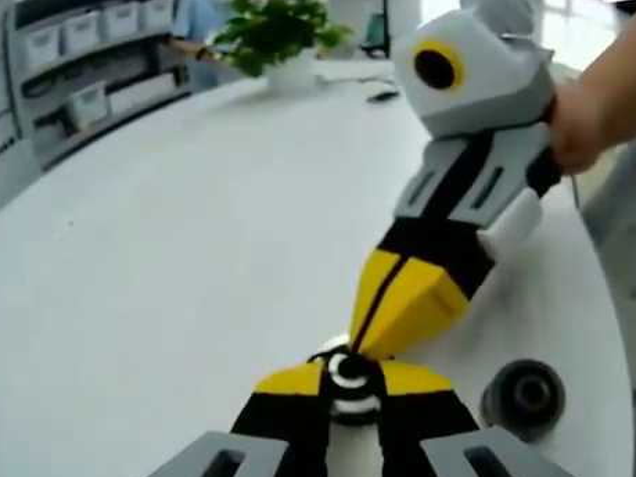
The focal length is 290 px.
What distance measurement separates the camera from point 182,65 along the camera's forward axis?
7.376 ft

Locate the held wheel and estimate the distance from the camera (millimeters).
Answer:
(349, 372), 121 millimeters

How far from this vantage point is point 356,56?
2360mm

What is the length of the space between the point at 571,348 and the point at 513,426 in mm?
77

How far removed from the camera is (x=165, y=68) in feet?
7.28

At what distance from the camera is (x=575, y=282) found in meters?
0.15

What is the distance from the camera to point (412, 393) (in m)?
0.08

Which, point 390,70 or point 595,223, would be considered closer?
point 595,223

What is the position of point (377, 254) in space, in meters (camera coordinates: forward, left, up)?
(0.142, -0.029, -0.008)

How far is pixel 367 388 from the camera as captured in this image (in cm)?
11.5

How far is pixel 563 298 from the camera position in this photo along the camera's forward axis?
14.8 cm

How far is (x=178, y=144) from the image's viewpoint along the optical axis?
1.628 ft

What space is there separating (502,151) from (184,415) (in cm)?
20.7

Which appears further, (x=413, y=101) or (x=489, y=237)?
(x=413, y=101)

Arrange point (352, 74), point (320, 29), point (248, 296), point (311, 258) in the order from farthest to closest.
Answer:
1. point (352, 74)
2. point (320, 29)
3. point (311, 258)
4. point (248, 296)

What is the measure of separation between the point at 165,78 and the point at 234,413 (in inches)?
107.27

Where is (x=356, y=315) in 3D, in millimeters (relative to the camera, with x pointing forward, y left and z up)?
(128, -17, -34)

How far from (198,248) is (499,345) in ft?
0.76
